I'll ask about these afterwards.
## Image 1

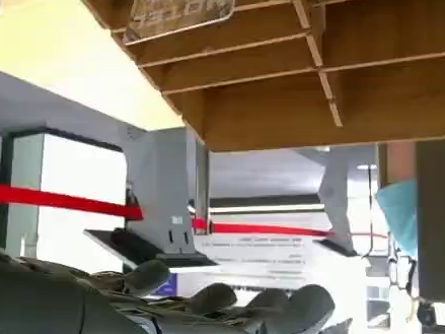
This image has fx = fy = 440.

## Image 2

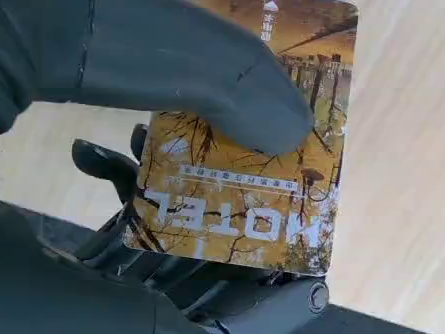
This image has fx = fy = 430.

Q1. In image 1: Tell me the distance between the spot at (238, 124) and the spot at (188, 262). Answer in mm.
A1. 1379 millimetres

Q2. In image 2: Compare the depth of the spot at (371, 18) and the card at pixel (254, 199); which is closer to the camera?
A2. the card at pixel (254, 199)

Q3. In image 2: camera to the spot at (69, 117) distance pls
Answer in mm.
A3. 214 millimetres

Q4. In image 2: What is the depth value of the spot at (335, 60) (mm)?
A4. 119 millimetres

